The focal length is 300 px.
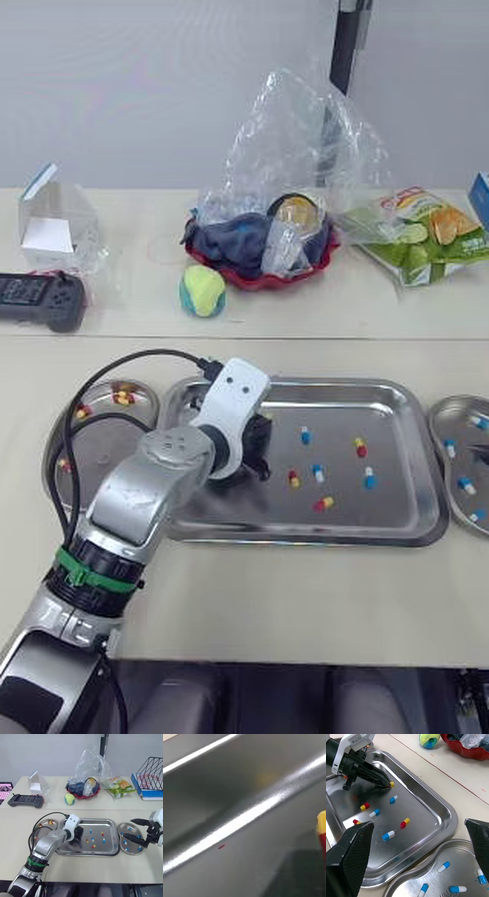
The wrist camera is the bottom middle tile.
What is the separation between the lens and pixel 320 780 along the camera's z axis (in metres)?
0.115

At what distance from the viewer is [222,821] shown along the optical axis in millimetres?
111

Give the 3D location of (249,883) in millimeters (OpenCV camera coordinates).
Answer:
(2, 22, 100)

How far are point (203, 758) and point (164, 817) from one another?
23 millimetres

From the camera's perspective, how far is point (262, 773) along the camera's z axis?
11.3 centimetres

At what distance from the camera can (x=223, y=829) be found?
11.1cm

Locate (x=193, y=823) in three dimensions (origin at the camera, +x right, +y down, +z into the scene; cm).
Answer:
(-1.7, 0.3, 10.9)

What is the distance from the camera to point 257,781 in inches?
4.44

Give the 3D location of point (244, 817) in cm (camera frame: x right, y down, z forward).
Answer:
(0.0, 0.1, 11.2)

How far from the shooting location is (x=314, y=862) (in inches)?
2.87

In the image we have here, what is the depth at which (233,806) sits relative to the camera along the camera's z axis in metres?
0.112

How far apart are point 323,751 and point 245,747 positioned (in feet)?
0.109

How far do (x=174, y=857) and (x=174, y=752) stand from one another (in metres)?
0.035

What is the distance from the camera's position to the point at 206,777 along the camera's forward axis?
107 mm

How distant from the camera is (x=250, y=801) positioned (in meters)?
0.113
